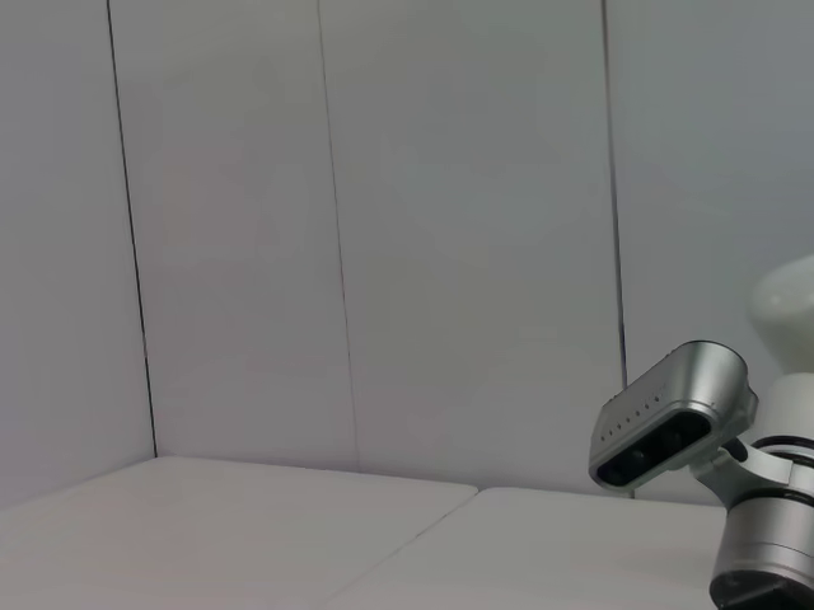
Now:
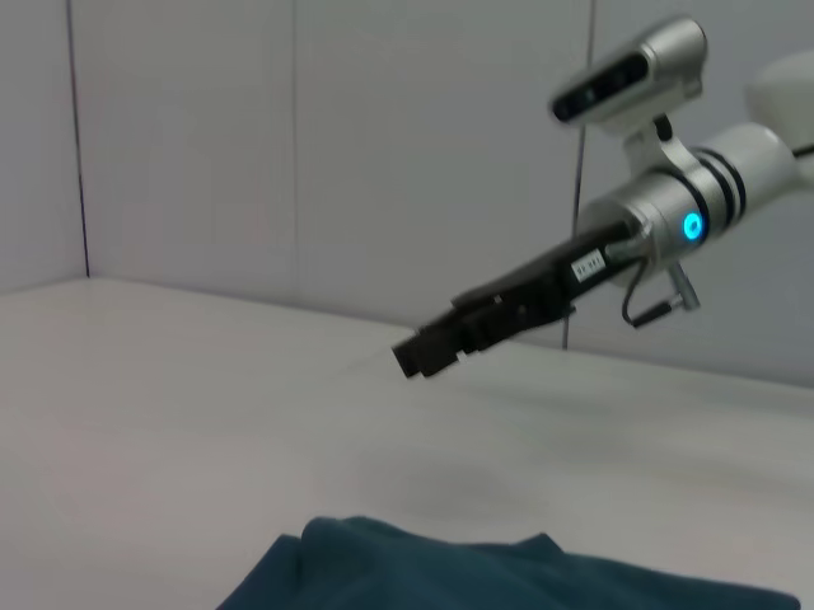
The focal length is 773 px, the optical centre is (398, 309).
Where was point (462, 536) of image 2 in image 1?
out of view
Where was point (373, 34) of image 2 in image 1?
[410, 209]
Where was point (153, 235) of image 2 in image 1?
[216, 410]
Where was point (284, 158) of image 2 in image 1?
[336, 326]
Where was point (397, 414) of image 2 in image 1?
[470, 583]
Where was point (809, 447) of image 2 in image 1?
out of view
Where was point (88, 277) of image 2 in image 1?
[157, 456]
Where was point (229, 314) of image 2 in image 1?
[293, 483]
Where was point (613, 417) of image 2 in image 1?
[693, 569]
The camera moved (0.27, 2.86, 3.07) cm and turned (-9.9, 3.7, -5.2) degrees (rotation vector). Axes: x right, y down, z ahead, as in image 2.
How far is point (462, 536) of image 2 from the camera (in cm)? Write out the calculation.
In image 1: out of view, so can't triangulate
Estimated depth ~ 49.7 cm
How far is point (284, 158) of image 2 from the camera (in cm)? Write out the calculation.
In image 1: (336, 326)
Lens distortion: small
Without the rotation = (336, 326) rotated by (9.9, -3.7, 5.2) degrees = (289, 183)
Disparity in y = 183 - 158 = 25 px
Pixels from centre = 183 - 309 = -126 px
Depth = (focal length * move down - pixels from centre * move ahead) / disparity = (773 * 2.86 - (-126) * 3.07) / 25 = (2210.78 - (-386.82)) / 25 = 2597.6 / 25 = 103.9 cm
